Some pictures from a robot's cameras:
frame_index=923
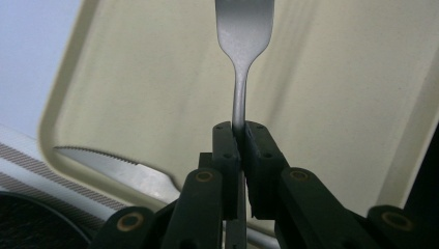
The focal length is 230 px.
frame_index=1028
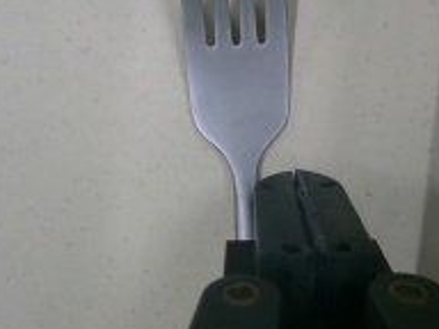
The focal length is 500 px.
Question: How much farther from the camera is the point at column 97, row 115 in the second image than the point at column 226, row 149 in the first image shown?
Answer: 0.043m

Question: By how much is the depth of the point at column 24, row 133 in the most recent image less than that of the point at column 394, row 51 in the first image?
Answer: 0.039m

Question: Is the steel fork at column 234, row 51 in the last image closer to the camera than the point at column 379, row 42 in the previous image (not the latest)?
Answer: yep

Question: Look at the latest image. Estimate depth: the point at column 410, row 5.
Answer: 0.116m

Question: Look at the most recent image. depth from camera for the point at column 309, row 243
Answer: 0.076m

